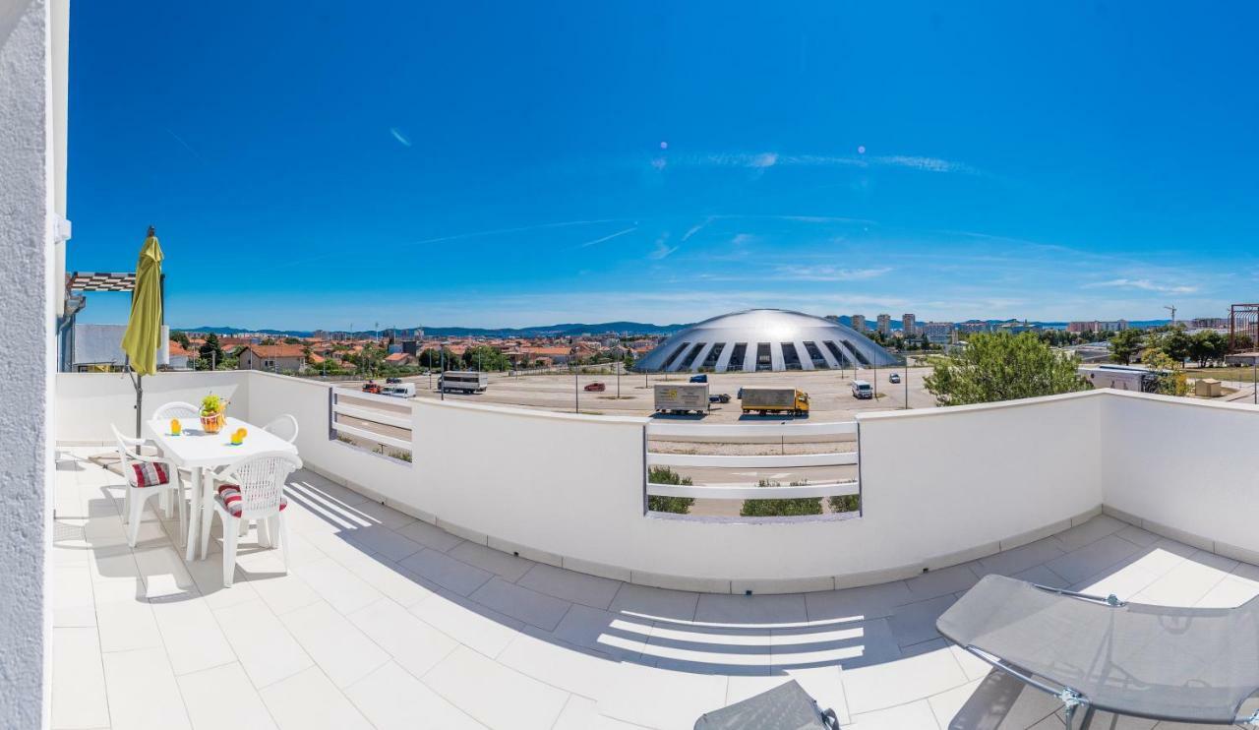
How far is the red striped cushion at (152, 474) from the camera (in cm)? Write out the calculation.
Edge pixels: (130, 480), (169, 480)
Actual size ≈ 27.3 cm
Size in the image = 169 - 130 = 39 px
Focal length ≈ 490 px
Depth = focal length * actual size / size in the image = 490 * 27.3 / 39 = 343.0 cm
